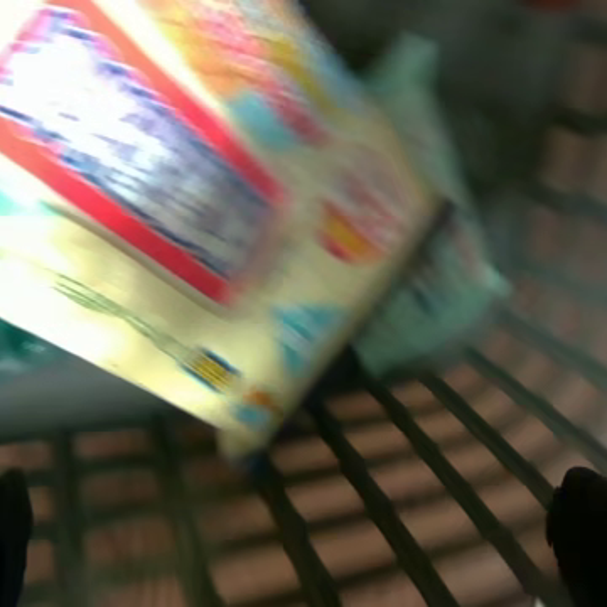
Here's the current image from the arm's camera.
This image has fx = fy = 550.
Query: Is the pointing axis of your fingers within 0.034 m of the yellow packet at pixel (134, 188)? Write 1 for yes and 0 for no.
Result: 0
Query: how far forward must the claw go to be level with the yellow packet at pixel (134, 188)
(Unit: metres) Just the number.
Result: 0.061
